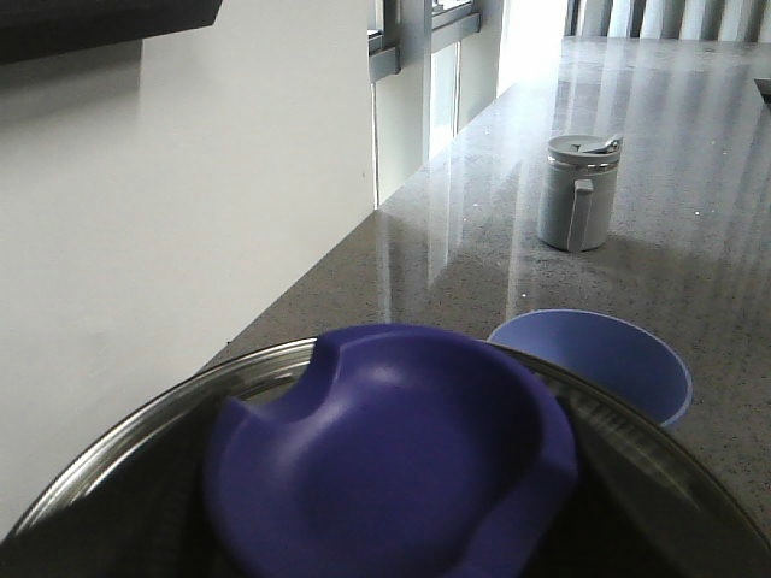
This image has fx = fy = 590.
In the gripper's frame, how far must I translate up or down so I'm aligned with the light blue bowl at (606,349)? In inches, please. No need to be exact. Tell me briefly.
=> Move 7 in down.
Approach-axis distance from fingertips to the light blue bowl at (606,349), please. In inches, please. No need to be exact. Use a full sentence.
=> The remaining forward travel before the fingers are even with the light blue bowl at (606,349) is 14 in.
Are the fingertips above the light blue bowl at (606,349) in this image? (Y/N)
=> N.
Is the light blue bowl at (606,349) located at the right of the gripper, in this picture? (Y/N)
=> Y
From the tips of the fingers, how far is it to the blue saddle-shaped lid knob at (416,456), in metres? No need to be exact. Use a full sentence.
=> Distance from the claw tips to the blue saddle-shaped lid knob at (416,456) is estimated at 0.02 m.
